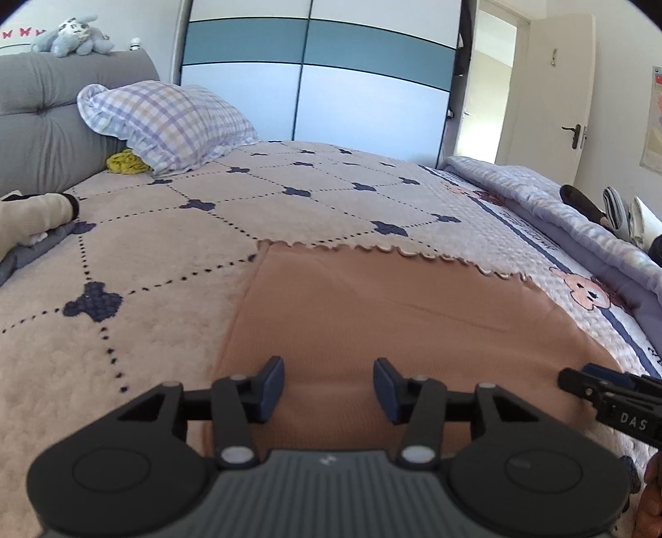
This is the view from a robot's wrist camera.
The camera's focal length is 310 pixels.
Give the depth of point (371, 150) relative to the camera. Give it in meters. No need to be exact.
Approximately 1.64 m
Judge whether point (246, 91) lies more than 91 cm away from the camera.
Yes
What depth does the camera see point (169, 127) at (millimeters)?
Approximately 615 mm
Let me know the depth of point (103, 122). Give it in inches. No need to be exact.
Approximately 22 in
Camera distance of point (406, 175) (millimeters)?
Approximately 893 mm
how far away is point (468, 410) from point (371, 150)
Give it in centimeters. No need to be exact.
Approximately 178 cm
